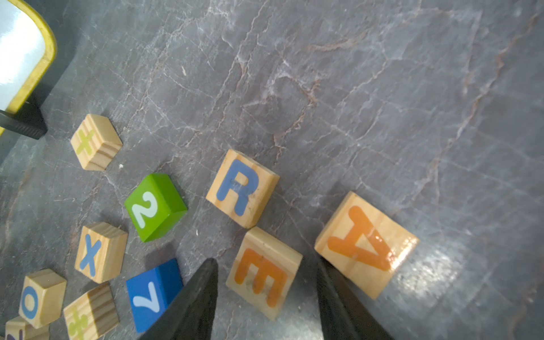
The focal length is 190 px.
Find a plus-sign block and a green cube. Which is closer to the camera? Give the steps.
Plus-sign block: at (95, 140), depth: about 14.1 cm
Green cube: at (155, 206), depth: about 11.7 cm
Compare the depths: 11.7 < 14.1
Answer: green cube
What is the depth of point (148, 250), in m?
0.136
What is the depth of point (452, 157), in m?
0.085
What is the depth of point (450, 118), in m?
0.086
